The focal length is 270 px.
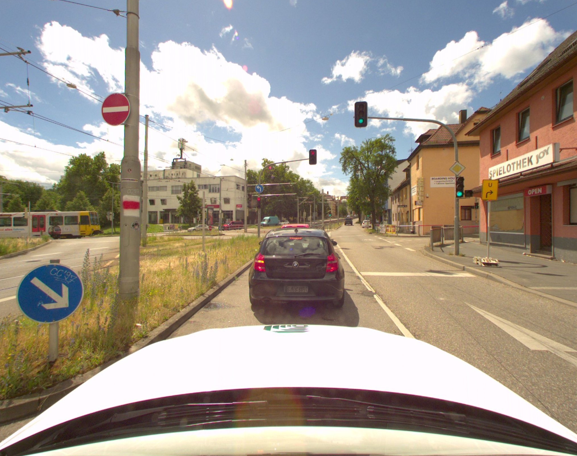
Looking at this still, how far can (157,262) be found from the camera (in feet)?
29.3

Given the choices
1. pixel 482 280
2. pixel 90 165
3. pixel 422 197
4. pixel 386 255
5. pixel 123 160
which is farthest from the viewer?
pixel 90 165

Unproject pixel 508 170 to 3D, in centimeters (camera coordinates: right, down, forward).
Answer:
(896, -232, 1141)

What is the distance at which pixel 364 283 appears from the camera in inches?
272

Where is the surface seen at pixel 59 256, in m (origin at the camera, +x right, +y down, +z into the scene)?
(-11.22, 1.36, 13.16)

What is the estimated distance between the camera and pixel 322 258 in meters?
4.64

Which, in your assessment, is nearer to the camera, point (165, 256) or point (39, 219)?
point (165, 256)

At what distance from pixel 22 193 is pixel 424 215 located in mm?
99467

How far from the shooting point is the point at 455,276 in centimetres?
763

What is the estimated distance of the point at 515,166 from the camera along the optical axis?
1086 cm

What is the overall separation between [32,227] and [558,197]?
4685cm

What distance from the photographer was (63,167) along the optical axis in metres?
64.2

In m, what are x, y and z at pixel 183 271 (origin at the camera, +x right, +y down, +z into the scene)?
(-2.98, 1.19, 7.68)

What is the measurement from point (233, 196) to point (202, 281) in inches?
2527

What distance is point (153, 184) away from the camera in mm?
73861

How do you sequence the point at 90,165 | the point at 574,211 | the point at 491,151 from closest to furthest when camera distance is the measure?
1. the point at 574,211
2. the point at 491,151
3. the point at 90,165

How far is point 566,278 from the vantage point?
688 centimetres

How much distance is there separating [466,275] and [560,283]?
1.86 metres

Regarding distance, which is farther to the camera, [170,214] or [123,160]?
[170,214]

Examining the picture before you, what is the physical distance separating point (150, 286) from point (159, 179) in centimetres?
7672

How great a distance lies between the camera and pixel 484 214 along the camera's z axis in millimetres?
15163

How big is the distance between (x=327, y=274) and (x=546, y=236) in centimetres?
1163

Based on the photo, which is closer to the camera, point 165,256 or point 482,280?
point 482,280
